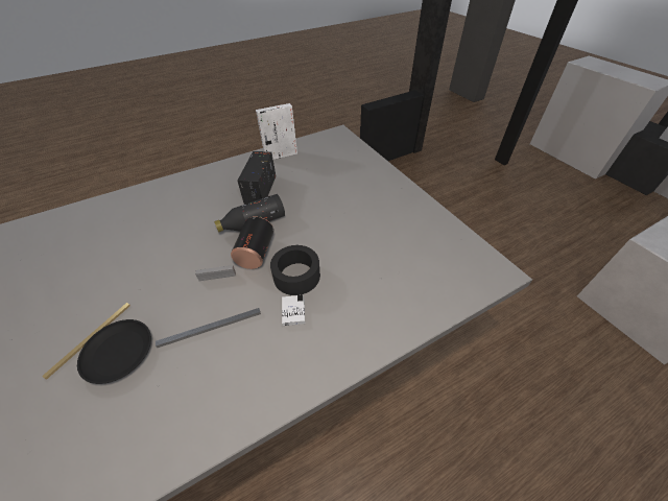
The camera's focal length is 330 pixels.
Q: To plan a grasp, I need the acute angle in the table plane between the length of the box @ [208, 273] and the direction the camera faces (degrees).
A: 81°
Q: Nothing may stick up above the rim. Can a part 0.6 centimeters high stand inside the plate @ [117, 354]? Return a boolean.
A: True
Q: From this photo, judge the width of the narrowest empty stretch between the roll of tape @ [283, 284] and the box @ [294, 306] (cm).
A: 0.9 centimeters
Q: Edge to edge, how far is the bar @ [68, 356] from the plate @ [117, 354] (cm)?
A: 1.3 centimeters
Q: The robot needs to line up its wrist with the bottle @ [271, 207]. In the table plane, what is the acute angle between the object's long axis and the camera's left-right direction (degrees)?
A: 28°
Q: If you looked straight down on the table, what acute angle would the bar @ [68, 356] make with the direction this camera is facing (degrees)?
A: 31°
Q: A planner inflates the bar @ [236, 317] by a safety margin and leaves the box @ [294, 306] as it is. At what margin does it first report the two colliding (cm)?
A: 4.6 centimeters
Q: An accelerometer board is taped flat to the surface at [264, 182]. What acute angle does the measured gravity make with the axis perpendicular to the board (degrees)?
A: 89°
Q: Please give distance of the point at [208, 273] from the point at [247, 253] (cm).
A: 10.5 centimeters
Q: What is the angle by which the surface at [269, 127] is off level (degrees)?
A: 90°
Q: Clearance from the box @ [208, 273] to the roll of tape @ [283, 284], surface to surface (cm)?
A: 8.9 centimeters
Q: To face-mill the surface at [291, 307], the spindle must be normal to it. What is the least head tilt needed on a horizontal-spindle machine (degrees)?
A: 90°
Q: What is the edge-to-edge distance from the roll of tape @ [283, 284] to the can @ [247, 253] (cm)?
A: 2.5 centimeters
